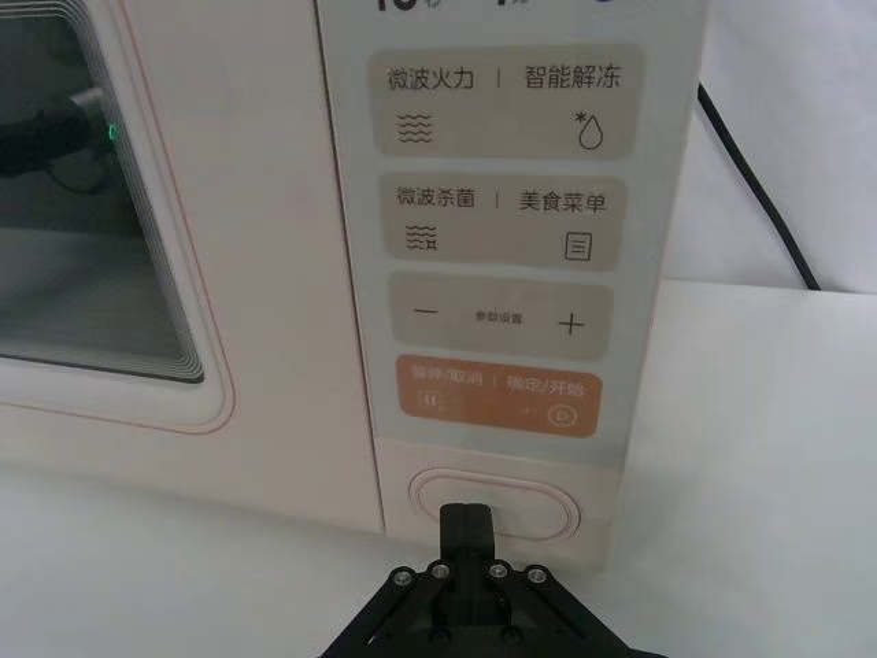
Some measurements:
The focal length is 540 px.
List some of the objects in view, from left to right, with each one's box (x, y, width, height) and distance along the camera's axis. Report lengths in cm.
1. white microwave oven: [0, 0, 706, 566]; 14.7 cm
2. black cable: [697, 85, 125, 206]; 35.2 cm

